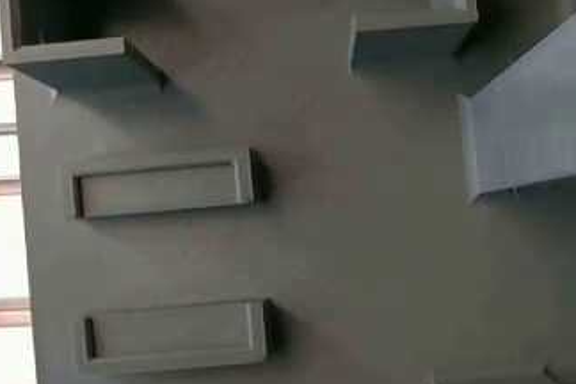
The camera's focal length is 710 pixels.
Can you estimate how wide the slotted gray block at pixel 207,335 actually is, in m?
0.018 metres
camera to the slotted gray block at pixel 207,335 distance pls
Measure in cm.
21.2 centimetres
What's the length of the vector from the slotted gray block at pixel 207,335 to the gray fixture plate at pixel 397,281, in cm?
6.1 centimetres
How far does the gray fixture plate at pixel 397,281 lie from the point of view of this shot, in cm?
22.1 centimetres
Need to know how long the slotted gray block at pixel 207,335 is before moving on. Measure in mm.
56 millimetres
